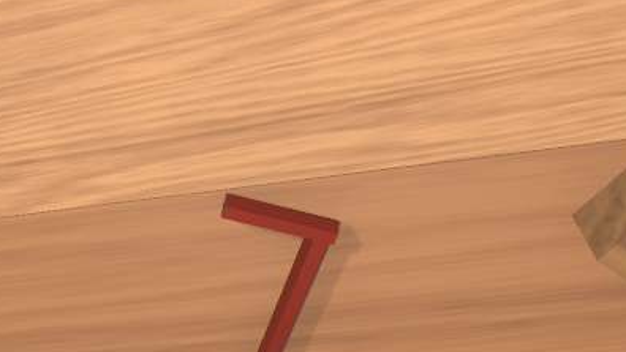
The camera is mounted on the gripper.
From the viewpoint of this photo, the hex key seen at [293, 289] is 21.3cm away.
From the viewpoint of this photo, the point at [272, 97] is 18.8cm away.
From the viewpoint of this photo, the point at [512, 84] is 19.0cm away.
From the viewpoint of this photo, the point at [609, 93] is 19.2cm away.
